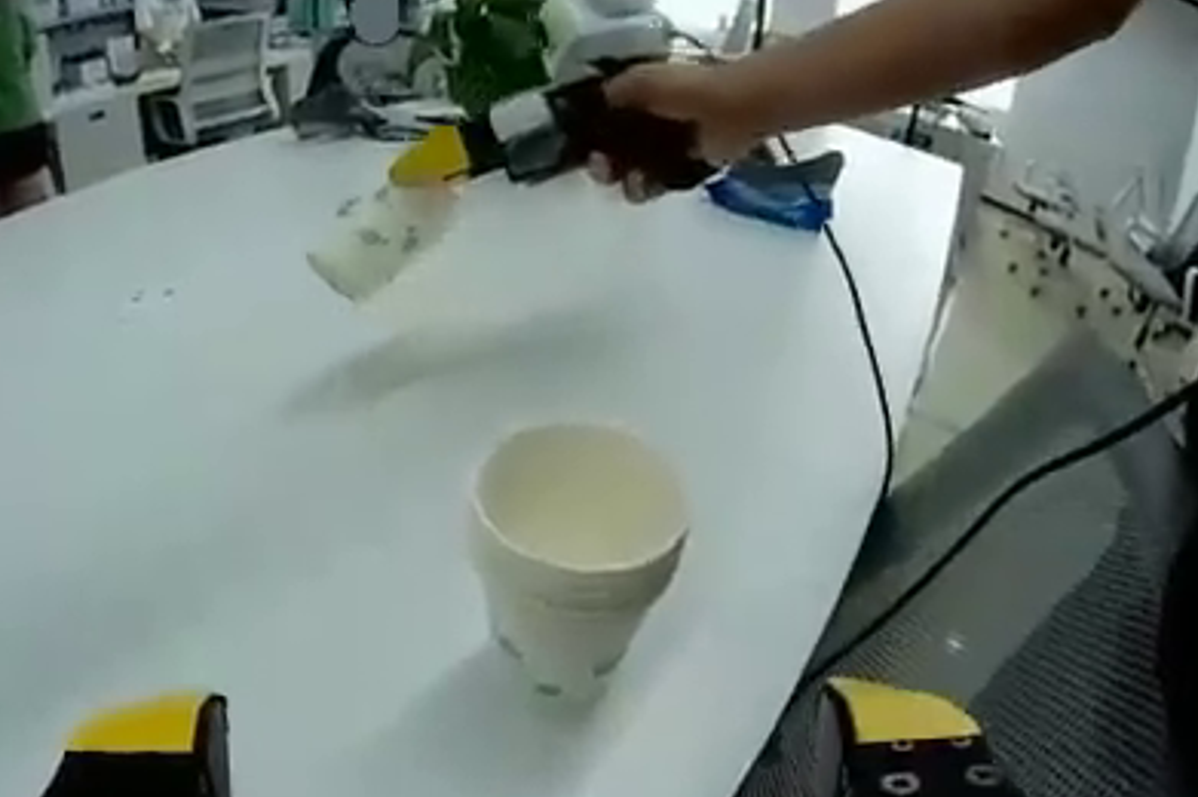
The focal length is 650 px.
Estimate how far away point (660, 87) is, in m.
0.35
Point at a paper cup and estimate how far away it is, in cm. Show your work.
Location: (384, 228)
Opposite edges: (326, 278), (430, 188)
Size in pixels = sqrt((430 - 326)**2 + (278 - 188)**2) = 138 px
Physical size ~ 8.4 cm
Distance from the camera = focal length * physical size / size in pixels = 650 * 8.4 / 138 = 39.6 cm
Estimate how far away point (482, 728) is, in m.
0.24
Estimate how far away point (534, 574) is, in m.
0.19
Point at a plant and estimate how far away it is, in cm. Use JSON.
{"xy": [491, 41], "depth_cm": 73.7}
